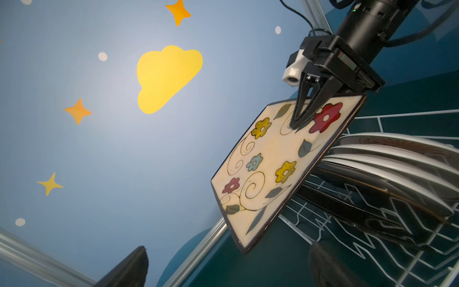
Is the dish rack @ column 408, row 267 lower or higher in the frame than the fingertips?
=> Lower.
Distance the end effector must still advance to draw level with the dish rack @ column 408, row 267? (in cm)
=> About 9.7 cm.
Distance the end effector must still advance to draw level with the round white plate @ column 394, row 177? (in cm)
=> About 12.0 cm.
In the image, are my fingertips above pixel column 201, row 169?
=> No.
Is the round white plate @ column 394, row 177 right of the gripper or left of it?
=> Right.
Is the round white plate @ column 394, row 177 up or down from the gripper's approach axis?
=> Down.
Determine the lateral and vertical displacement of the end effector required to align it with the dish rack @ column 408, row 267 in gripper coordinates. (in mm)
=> 305 mm right, 177 mm down.
